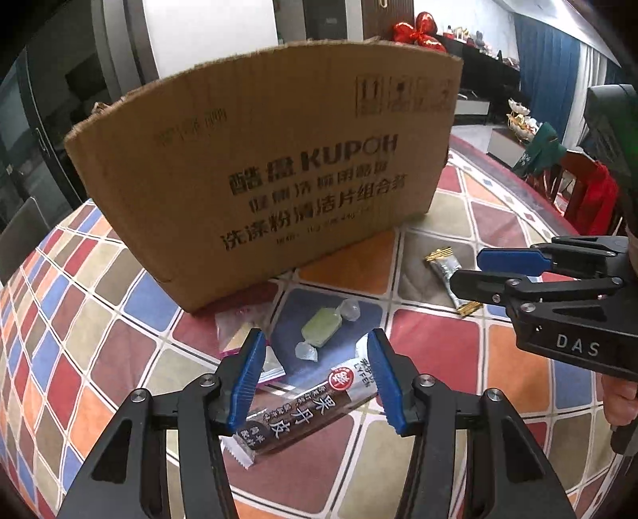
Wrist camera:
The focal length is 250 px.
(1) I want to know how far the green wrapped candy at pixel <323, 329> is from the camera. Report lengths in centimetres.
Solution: about 14.9 cm
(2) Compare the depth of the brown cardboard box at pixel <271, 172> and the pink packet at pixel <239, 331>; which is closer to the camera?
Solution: the brown cardboard box
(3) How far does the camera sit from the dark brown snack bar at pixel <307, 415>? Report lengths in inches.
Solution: about 4.4 in
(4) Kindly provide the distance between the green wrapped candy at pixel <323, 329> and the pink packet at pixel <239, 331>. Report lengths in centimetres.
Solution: about 5.4 cm
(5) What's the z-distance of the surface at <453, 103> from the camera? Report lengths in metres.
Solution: about 0.121 m
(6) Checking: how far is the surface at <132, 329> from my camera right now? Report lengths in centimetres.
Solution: about 16.5 cm
